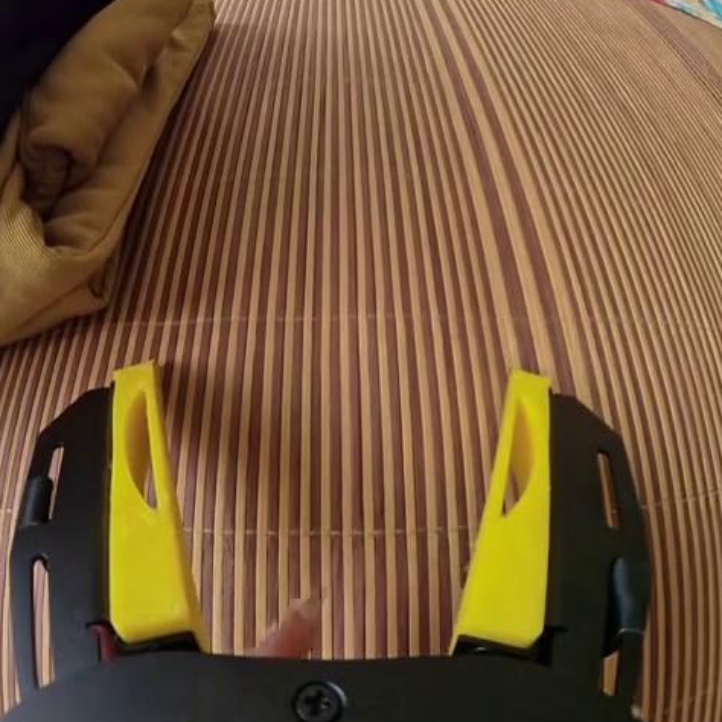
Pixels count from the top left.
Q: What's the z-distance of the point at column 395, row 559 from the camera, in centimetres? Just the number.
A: 14.1
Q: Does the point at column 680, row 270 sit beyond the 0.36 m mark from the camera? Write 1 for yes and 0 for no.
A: 0
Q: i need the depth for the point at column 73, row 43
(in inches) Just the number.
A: 6.1
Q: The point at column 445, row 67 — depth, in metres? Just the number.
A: 0.264
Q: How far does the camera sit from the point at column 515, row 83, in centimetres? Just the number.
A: 26.5
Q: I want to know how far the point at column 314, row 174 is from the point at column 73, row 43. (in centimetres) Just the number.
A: 15.1
